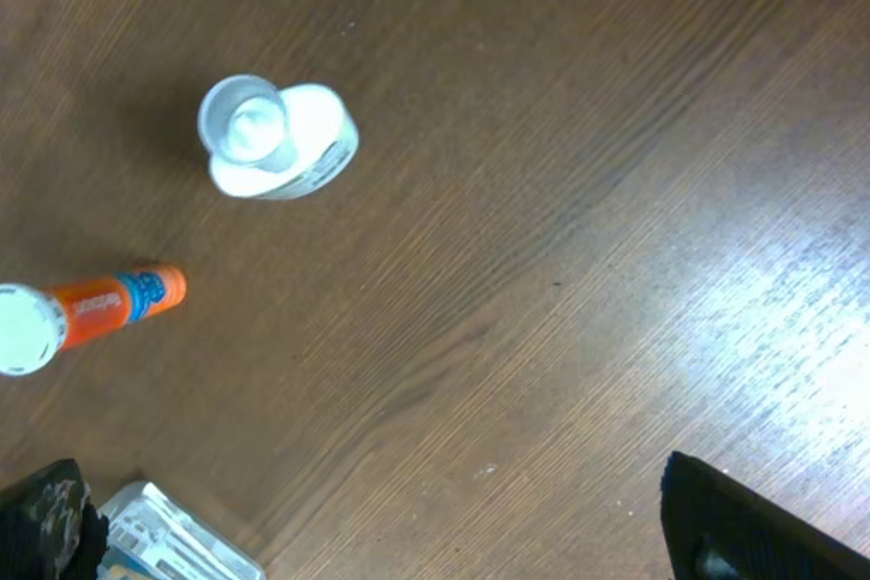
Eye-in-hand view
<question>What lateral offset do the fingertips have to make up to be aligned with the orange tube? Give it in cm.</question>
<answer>Left 11.2 cm.</answer>
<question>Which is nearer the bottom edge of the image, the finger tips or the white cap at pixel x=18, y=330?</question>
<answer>The finger tips.</answer>
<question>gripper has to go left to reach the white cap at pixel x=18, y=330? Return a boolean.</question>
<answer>True</answer>
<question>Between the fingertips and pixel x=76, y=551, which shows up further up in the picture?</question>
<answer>The fingertips.</answer>
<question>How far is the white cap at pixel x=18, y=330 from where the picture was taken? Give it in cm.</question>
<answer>Approximately 20.6 cm.</answer>
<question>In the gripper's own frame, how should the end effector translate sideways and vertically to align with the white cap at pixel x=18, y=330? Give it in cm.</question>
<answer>Left 12.6 cm and down 2.9 cm.</answer>
